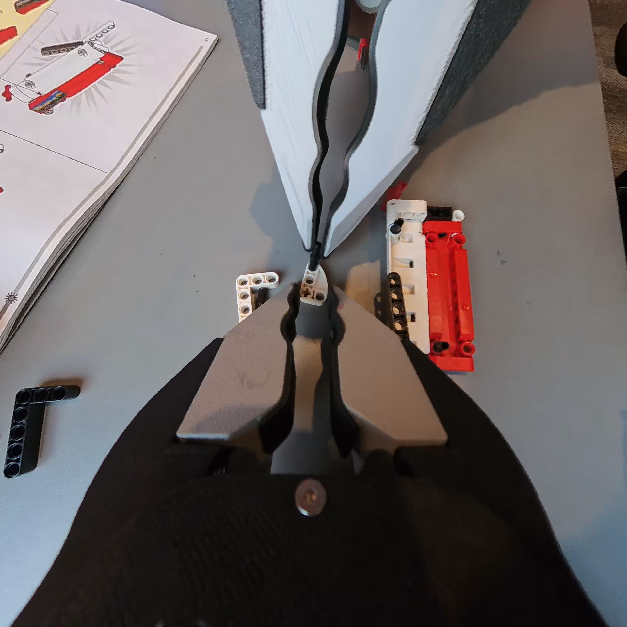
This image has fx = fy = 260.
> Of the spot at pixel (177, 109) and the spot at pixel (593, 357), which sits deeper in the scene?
The spot at pixel (177, 109).
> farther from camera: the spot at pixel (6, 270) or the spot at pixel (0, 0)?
The spot at pixel (0, 0).
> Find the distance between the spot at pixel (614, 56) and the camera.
About 26 centimeters.
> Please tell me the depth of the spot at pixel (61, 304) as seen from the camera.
About 15 centimeters.
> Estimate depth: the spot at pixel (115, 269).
About 15 centimeters.
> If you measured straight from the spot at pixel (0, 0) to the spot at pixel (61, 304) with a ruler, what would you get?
About 24 centimeters.
